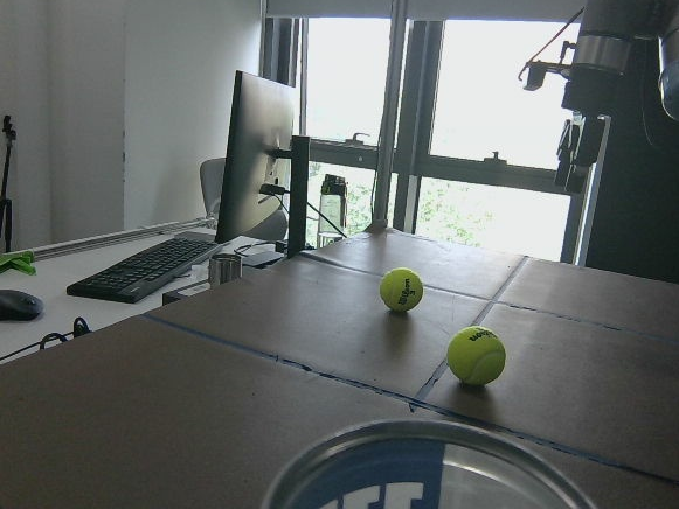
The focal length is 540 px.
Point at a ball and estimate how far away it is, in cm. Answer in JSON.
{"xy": [476, 354], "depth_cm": 60.7}
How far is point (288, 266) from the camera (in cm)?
103.0
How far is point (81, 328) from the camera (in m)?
0.729
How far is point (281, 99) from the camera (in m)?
1.283
